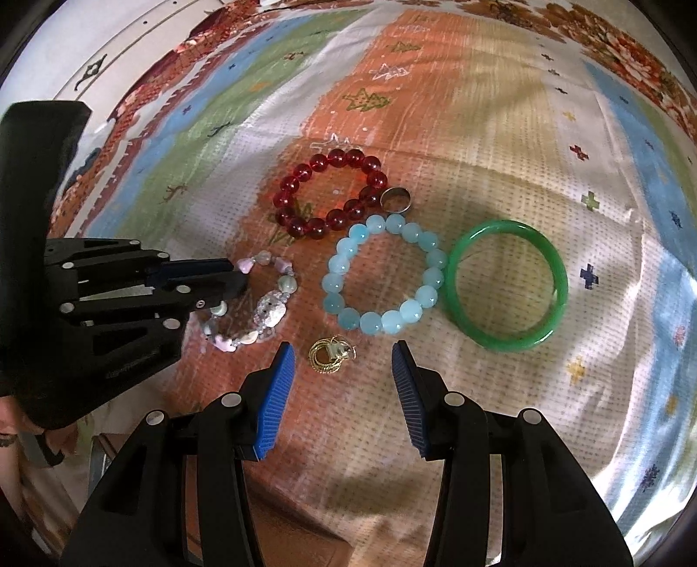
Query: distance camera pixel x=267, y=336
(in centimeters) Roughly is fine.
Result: 14
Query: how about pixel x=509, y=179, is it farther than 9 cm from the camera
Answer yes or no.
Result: yes
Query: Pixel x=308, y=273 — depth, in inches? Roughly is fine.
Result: 6
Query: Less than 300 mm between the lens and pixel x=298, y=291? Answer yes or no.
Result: yes
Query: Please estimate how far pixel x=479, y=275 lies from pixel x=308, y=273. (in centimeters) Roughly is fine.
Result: 10
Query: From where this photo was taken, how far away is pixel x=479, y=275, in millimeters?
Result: 131
